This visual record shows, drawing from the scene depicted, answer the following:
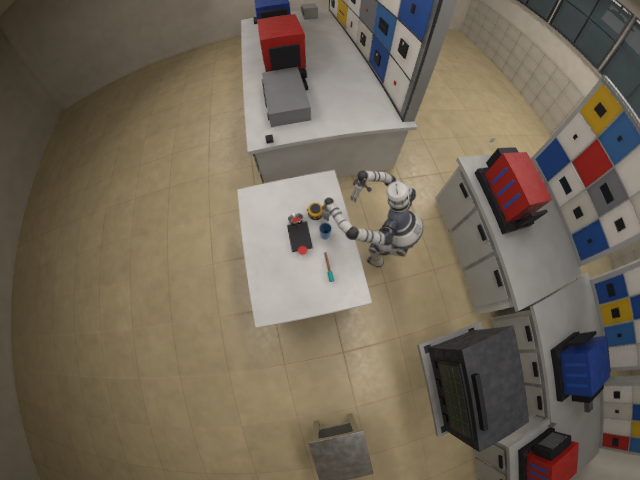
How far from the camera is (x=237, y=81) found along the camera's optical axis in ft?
12.864

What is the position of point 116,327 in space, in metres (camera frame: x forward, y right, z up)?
(2.504, -2.524, -1.085)

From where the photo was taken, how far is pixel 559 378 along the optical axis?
1.491 metres

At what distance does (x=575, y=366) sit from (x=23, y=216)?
8.825 m

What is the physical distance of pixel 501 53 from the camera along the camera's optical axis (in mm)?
4103

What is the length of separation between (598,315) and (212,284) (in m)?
4.431

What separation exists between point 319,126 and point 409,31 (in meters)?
1.255

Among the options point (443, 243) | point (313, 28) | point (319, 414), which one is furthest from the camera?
point (313, 28)

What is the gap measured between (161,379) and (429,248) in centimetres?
340.7

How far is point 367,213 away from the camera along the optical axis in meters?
3.019

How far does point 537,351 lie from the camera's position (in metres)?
1.777

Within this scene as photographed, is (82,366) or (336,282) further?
(82,366)

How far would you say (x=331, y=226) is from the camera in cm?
207.2

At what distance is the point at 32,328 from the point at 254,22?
20.799 ft

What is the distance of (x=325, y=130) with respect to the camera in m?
2.383

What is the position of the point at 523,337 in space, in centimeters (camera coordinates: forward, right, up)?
(196.0, 200.1, -95.9)

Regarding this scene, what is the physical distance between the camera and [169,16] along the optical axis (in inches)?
139.01

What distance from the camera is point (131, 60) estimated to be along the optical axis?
409.1 cm

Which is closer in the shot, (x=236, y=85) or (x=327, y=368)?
(x=327, y=368)

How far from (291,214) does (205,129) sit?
2.545m

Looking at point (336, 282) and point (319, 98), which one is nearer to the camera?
point (336, 282)

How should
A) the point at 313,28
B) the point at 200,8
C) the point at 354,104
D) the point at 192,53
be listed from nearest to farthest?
the point at 354,104 < the point at 313,28 < the point at 200,8 < the point at 192,53

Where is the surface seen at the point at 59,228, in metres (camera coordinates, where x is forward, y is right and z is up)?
(2.973, -4.420, 0.195)
